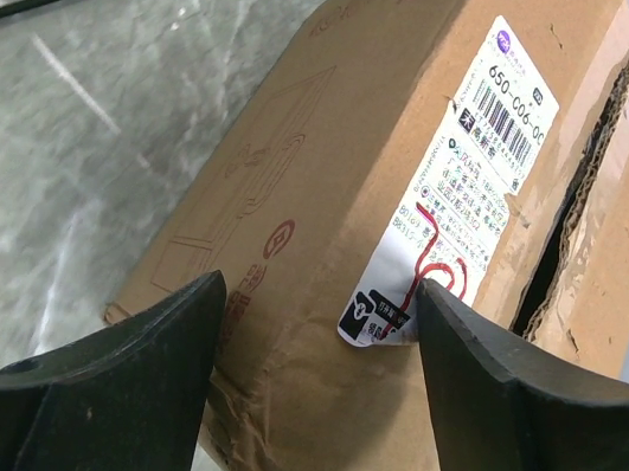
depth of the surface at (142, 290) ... 23 centimeters
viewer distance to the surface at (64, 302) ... 26 centimeters
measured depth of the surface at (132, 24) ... 27 centimeters
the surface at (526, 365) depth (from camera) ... 8 centimeters
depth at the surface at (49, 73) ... 25 centimeters
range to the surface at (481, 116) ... 16 centimeters
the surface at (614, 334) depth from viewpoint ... 21 centimeters
